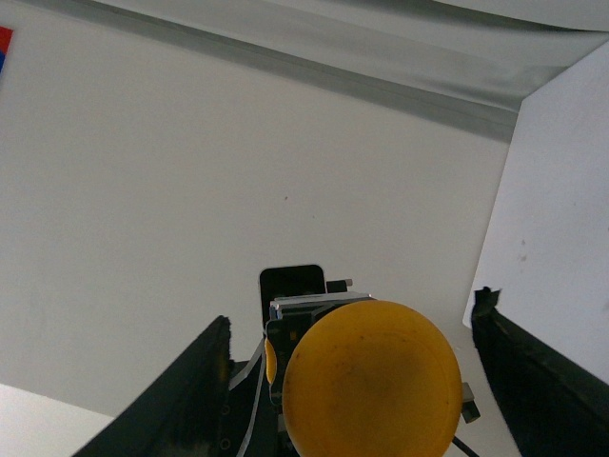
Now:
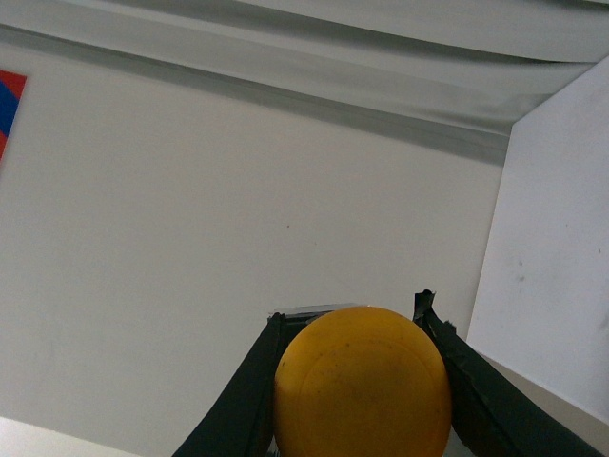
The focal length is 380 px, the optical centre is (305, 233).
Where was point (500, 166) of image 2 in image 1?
[507, 142]
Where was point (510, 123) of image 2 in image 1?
[520, 98]
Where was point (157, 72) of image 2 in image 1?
[153, 31]
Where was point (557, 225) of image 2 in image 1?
[563, 203]
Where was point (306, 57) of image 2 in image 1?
[311, 19]
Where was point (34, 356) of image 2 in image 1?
[25, 322]
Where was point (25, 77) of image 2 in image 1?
[11, 31]
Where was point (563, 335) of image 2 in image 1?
[564, 315]
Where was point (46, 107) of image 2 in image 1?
[35, 64]
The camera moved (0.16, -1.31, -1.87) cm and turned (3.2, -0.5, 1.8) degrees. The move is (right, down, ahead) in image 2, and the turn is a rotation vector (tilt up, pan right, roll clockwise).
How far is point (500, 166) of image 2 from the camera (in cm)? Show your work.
Match in image 1: (507, 142)
Lens distortion: small
Without the rotation = (507, 142) rotated by (-3.2, 0.5, -1.8) degrees = (506, 158)
Parallax in y = 158 − 166 = -8 px, too small to triangulate
Estimated depth ≈ 80.9 cm
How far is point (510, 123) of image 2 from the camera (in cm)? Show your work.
Match in image 1: (520, 98)
Lens distortion: small
Without the rotation = (520, 98) rotated by (-3.2, 0.5, -1.8) degrees = (516, 114)
Parallax in y = 114 − 123 = -9 px, too small to triangulate
Estimated depth ≈ 77.6 cm
